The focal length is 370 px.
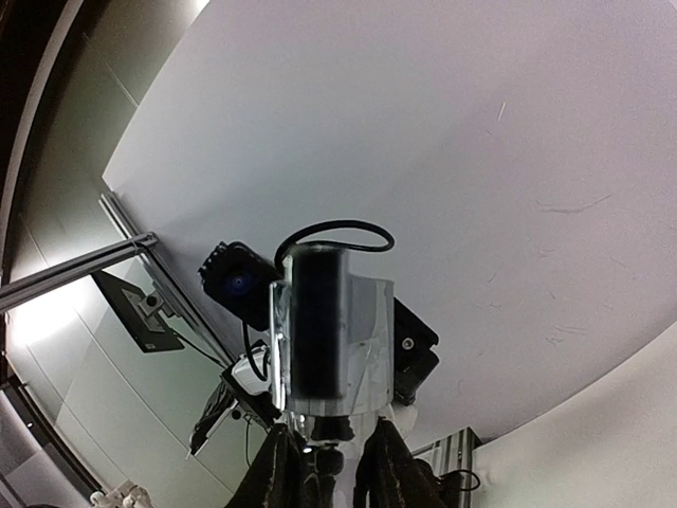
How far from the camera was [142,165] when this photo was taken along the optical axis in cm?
69.2

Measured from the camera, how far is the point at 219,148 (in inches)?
24.31

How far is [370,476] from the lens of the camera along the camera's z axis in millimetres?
75

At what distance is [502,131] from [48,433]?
4.18 meters

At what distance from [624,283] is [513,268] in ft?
0.65

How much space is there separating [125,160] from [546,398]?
3.205ft

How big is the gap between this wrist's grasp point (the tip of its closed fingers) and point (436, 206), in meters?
0.47

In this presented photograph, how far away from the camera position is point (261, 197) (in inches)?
24.28

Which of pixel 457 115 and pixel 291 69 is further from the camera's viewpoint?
pixel 291 69

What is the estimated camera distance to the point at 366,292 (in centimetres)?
8.1

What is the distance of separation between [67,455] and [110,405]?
1843 millimetres

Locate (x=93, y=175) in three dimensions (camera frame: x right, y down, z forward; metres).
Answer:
(-0.953, -0.319, 1.231)

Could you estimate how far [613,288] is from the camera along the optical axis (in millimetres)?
456

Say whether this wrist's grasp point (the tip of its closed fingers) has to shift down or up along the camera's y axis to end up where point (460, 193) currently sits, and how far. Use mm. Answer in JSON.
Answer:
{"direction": "up", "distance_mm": 141}

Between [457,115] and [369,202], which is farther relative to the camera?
[369,202]

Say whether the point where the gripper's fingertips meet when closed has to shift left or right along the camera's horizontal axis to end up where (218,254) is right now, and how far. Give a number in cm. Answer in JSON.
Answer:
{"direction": "left", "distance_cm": 6.5}

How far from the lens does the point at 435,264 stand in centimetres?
55.1

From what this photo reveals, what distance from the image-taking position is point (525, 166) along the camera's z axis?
1.519 feet

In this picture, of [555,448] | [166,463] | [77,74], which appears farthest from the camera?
[166,463]

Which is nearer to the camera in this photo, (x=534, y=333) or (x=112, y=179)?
(x=534, y=333)

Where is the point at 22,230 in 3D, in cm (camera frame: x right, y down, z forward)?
(-178.5, -14.2, 158.8)

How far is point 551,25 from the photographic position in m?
0.39

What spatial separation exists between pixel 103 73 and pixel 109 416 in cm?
188.5

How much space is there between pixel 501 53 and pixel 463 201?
22.9cm

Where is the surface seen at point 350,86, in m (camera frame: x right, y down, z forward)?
(0.030, -0.255, 0.513)

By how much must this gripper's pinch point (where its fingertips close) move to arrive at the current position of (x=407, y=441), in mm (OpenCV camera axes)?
(155, 330, 574)

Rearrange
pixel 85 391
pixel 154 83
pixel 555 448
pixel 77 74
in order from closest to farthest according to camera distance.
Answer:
pixel 555 448 → pixel 154 83 → pixel 77 74 → pixel 85 391
